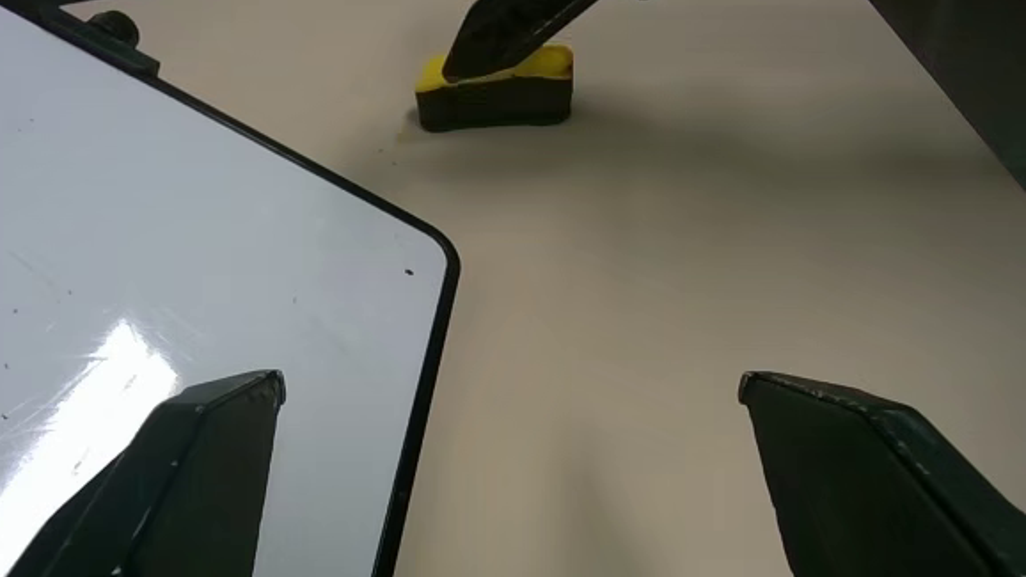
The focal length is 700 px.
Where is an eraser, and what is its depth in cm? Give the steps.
Location: (496, 87)
Edges: (415, 93), (573, 83)
Span in pixels = √((573 - 415)² + (93 - 83)²) = 158 px
Actual span ≈ 6.8 cm
Distance = focal length × actual span / span in pixels = 700 × 6.8 / 158 = 30.1 cm
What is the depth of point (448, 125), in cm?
31.5
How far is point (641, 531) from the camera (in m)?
0.16
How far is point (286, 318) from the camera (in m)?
0.17
